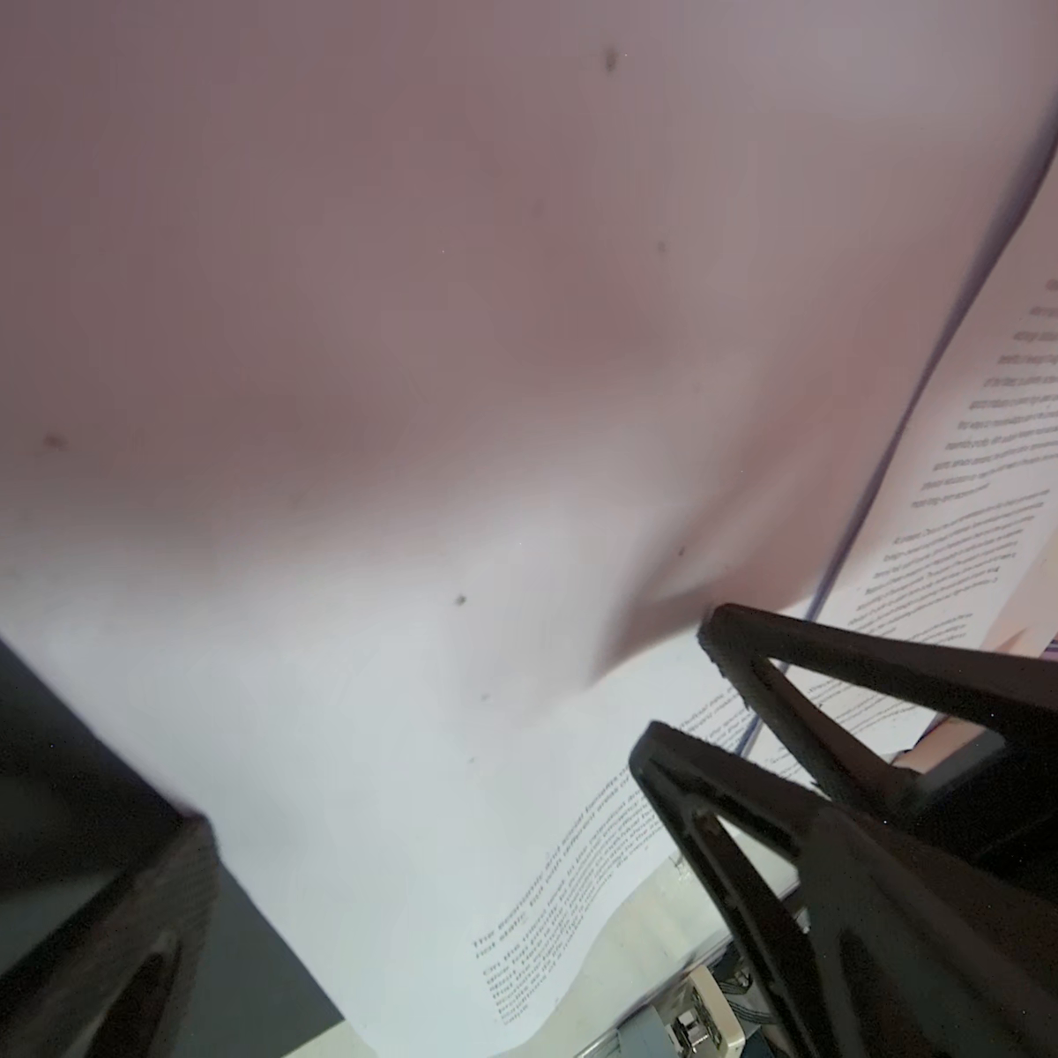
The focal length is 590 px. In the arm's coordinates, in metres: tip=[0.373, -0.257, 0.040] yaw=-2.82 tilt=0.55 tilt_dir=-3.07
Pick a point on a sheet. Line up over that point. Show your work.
Sheet: pixel (349, 350)
Going straight down, the gripper lands at: (420, 729)
Offset right in the image: about -0.005 m
Offset up in the image: about 0.071 m
Image right, in the arm's axes = (cos(yaw), sin(yaw)) = (cos(-2.82), sin(-2.82)) = (-0.949, -0.316)
Image up, in the arm's axes = (-sin(yaw), cos(yaw)) = (0.316, -0.949)
Move = offset right * image right + offset up * image up = -0.005 * (-0.949, -0.316) + 0.071 * (0.316, -0.949) = (0.027, -0.066) m
Goal = tip + move = (0.373, -0.257) + (0.027, -0.066) = (0.400, -0.323) m
Distance to move = sqrt(0.027^2 + (-0.066)^2) = 0.071 m
Lined up to begin with (within 0.02 m)? 0.071 >= 0.02, so no
